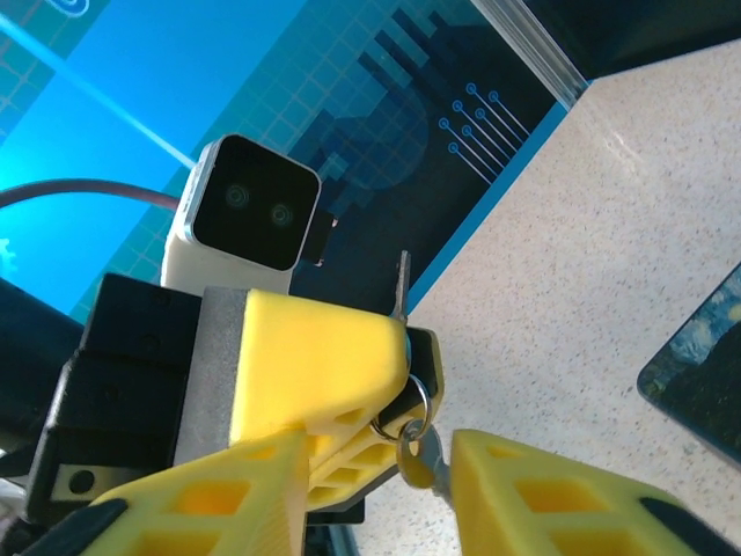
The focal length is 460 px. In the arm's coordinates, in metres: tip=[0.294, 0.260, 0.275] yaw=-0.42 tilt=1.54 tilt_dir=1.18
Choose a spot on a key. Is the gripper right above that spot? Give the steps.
Key: at (423, 468)
Spot straight below the gripper: (378, 451)
Error right in the picture ≈ 0.004 m
Error up in the picture ≈ -0.001 m
Picture right, in the arm's axes = (cos(yaw), sin(yaw)) = (cos(-0.42), sin(-0.42)) = (0.913, -0.408)
Picture up, in the arm's axes = (-sin(yaw), cos(yaw)) = (0.408, 0.913)
Move = error right * picture right + error up * picture up = 0.004 * (0.913, -0.408) + (-0.001) * (0.408, 0.913) = (0.003, -0.003) m
Target = tip + move = (0.294, 0.260) + (0.003, -0.003) = (0.297, 0.257) m
Length of the move = sqrt(0.003^2 + (-0.003)^2) = 0.004 m
Lined up (within 0.02 m)? 0.004 < 0.02, so yes
